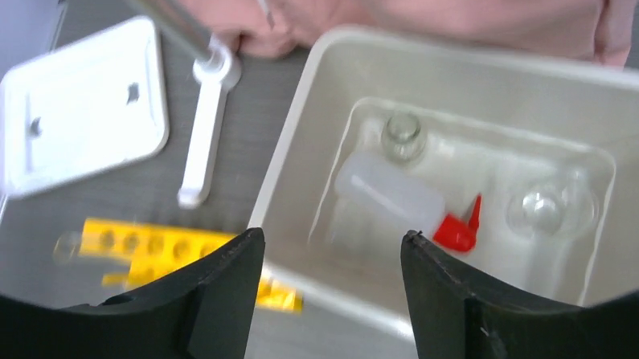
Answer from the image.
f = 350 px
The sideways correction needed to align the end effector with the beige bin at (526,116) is 0.164 metres right.
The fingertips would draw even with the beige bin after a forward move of 0.155 metres.
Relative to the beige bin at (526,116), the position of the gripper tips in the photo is lower.
